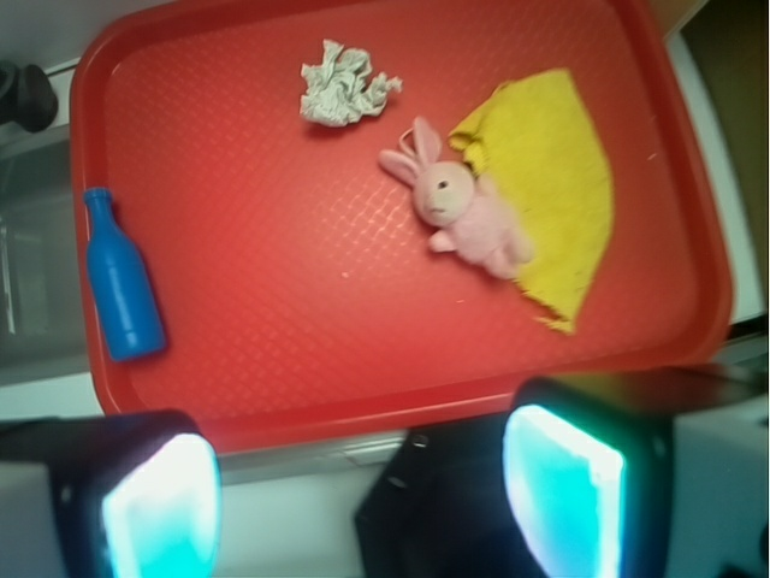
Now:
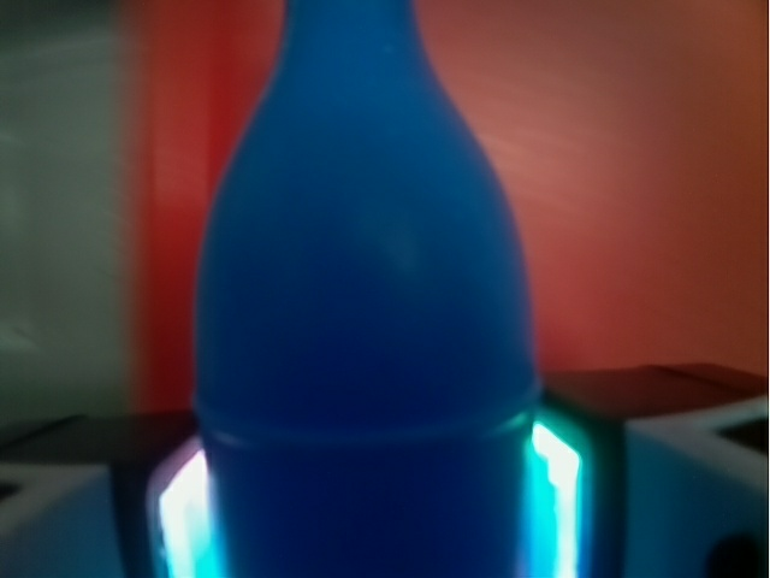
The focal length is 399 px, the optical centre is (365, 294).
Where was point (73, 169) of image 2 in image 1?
[61, 220]
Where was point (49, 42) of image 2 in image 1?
[52, 176]
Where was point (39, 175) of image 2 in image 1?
[48, 223]
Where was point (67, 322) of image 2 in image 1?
[56, 275]
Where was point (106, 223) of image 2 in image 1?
[71, 238]
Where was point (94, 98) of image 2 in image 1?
[68, 196]
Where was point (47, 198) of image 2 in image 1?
[51, 231]
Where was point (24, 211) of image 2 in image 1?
[42, 236]
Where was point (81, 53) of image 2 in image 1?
[63, 181]
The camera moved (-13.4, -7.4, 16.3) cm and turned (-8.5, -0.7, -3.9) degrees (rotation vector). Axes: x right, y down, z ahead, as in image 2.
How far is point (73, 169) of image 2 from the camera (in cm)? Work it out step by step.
In image 1: (61, 220)
Lens distortion: too large to triangulate
Depth by eye ≈ 9.3 cm
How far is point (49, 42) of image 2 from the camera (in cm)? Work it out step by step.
In image 1: (52, 176)
Lens distortion: too large to triangulate
Depth by eye ≈ 8.9 cm
